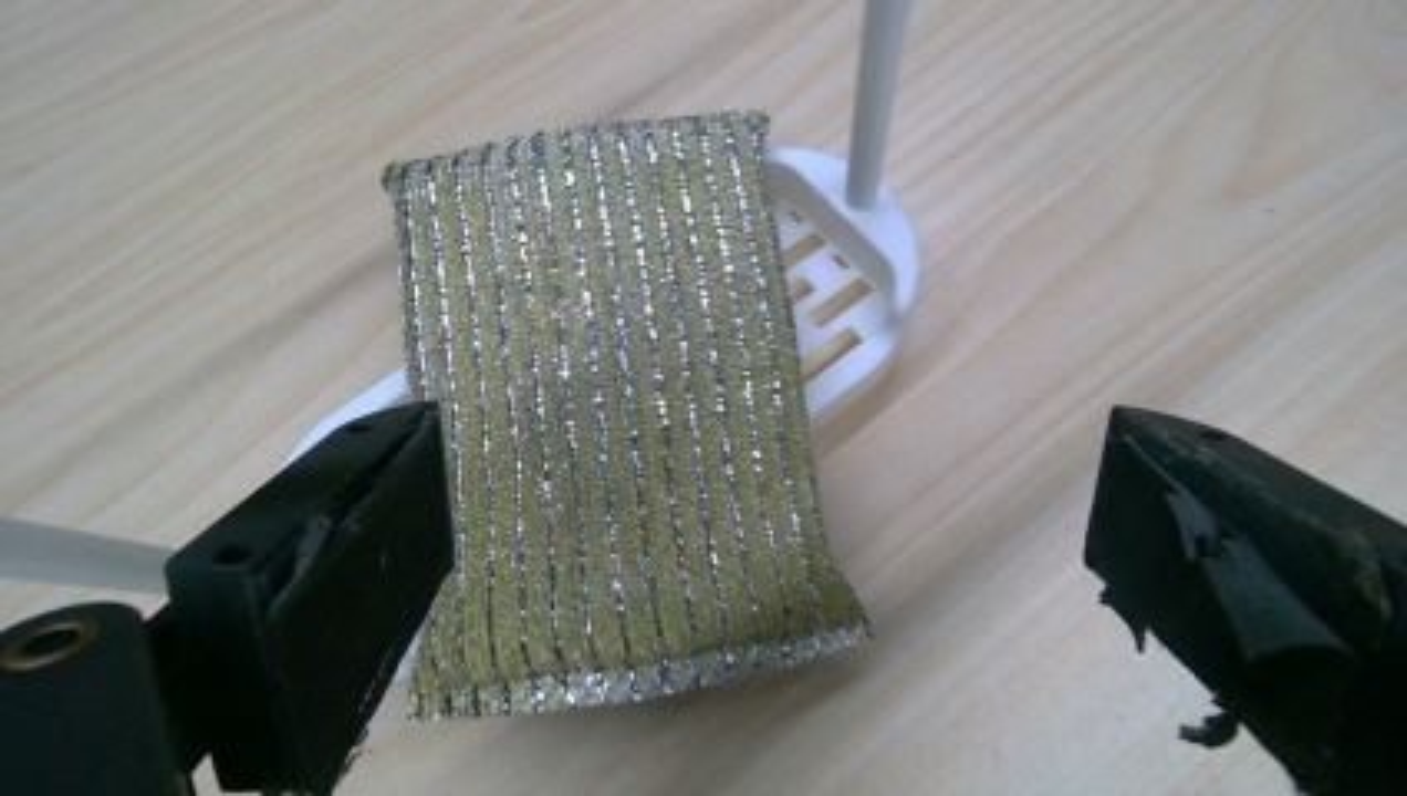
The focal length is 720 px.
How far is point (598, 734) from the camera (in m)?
0.162
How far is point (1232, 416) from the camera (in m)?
0.173
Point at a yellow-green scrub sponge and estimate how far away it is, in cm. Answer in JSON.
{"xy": [648, 585], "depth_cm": 14.7}
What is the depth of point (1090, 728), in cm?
15.3
